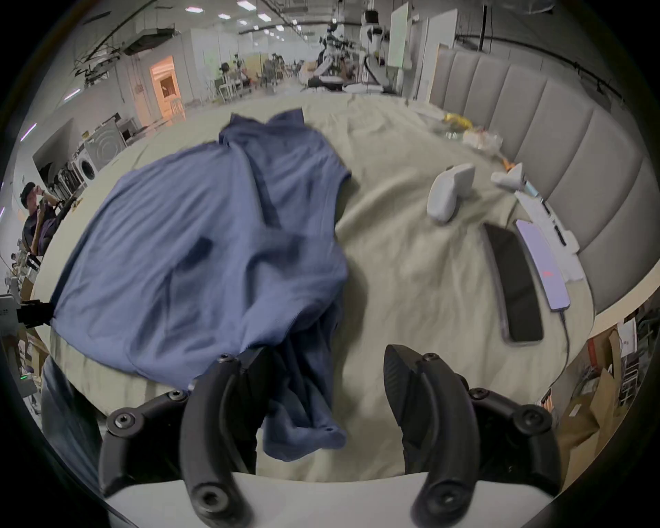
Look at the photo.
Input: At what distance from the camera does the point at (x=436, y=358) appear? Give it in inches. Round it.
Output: 3 inches.
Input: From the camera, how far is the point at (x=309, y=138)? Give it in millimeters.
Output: 323 millimeters.
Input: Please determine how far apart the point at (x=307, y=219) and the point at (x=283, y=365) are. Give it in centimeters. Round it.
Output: 15 centimeters.
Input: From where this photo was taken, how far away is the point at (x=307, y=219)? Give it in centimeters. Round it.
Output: 21 centimeters.
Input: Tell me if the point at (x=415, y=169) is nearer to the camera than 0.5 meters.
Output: Yes.
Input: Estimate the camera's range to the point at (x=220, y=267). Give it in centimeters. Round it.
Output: 17 centimeters.
